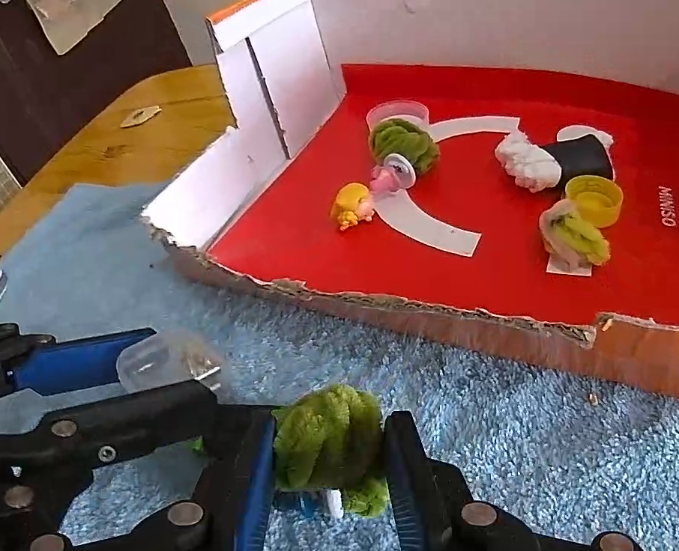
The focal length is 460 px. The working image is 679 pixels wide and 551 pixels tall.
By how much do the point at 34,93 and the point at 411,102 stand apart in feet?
4.04

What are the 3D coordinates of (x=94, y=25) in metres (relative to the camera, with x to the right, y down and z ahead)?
(-0.748, -0.797, 1.142)

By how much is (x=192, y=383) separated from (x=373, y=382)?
3.03 inches

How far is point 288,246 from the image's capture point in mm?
237

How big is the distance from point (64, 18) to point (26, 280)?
1.18 metres

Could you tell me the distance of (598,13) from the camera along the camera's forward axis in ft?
0.71

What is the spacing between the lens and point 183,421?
125 mm

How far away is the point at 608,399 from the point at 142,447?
16.0 centimetres

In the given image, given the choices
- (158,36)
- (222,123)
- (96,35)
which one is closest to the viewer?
(222,123)

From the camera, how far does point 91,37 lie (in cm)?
115.2

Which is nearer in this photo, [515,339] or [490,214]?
[515,339]

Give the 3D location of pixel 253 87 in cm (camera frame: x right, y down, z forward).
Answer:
(-5.2, -11.8, 26.9)

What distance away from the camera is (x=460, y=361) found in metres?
0.18

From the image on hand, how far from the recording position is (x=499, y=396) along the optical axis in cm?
16.2

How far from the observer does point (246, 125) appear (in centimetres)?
27.0

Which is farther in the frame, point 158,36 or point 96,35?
point 158,36

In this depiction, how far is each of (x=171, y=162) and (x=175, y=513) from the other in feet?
1.14

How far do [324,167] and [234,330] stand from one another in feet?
0.41

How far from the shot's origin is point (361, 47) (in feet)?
1.02

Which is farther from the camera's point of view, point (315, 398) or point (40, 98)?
point (40, 98)

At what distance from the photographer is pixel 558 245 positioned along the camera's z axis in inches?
7.22

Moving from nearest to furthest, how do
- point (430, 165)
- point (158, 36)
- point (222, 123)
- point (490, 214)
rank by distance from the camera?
point (490, 214) → point (430, 165) → point (222, 123) → point (158, 36)

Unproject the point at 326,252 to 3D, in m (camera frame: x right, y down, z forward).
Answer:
(-0.006, -0.011, 0.228)
